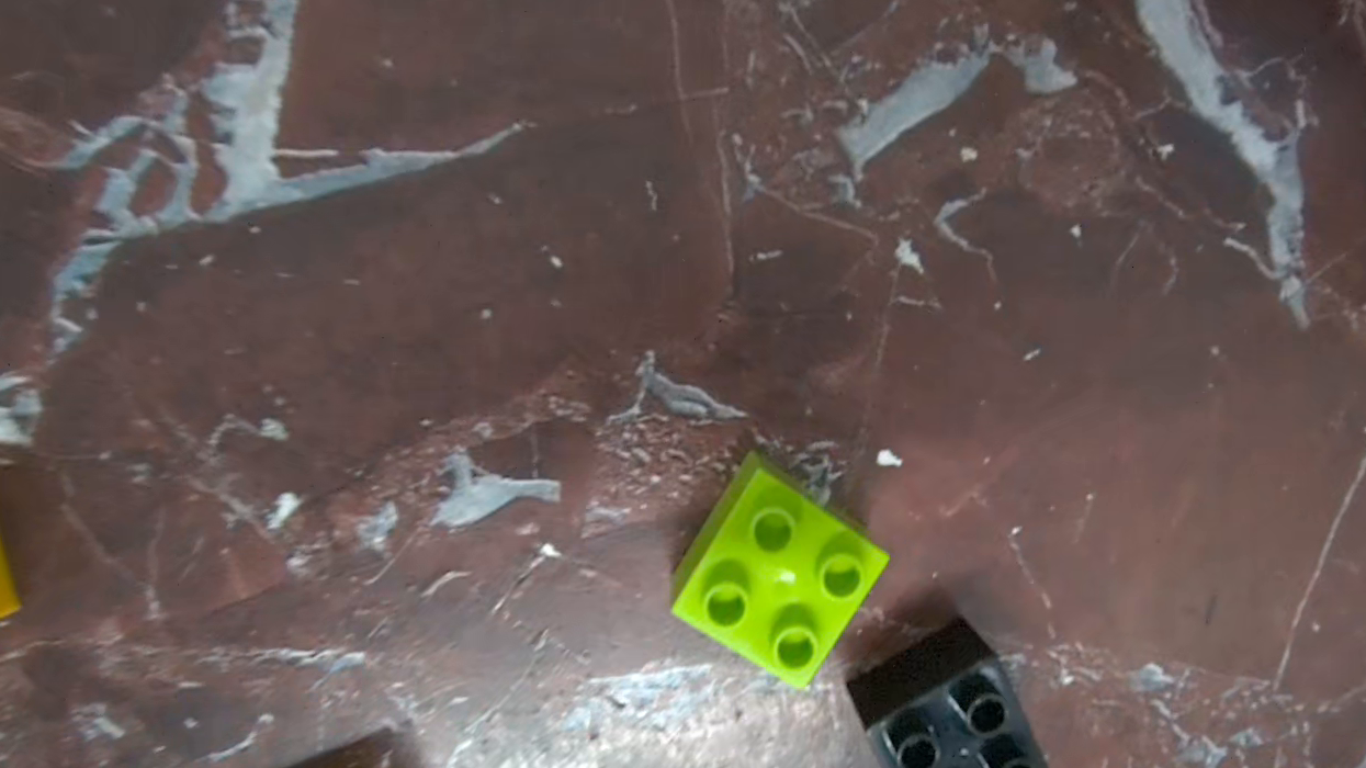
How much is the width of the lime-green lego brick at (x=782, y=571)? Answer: roughly 1.3 in
